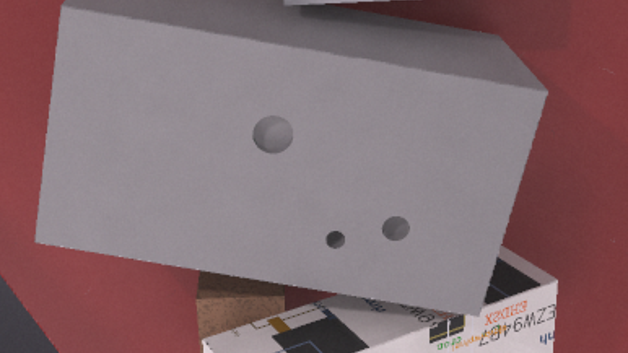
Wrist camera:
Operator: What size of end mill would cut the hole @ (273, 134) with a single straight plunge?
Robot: 1.5cm
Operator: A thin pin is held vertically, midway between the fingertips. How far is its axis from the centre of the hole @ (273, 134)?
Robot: 3.6cm
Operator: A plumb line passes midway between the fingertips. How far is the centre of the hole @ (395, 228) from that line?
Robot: 9.5cm
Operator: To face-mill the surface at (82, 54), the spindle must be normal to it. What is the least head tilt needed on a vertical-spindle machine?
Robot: 0 deg
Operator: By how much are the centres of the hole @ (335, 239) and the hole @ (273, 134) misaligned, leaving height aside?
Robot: 4.9cm
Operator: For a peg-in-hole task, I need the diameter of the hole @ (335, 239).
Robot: 0.8cm
